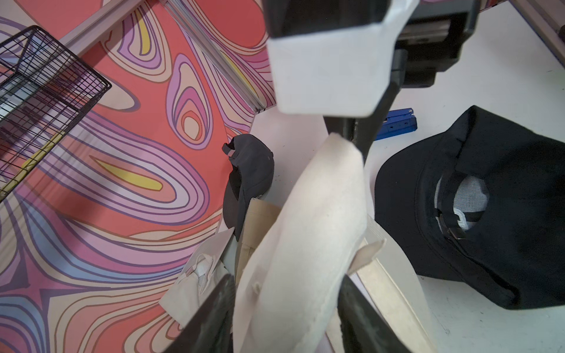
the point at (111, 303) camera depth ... 40cm
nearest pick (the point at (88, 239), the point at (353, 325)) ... the point at (353, 325)
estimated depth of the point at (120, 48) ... 48cm
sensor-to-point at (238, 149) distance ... 48cm
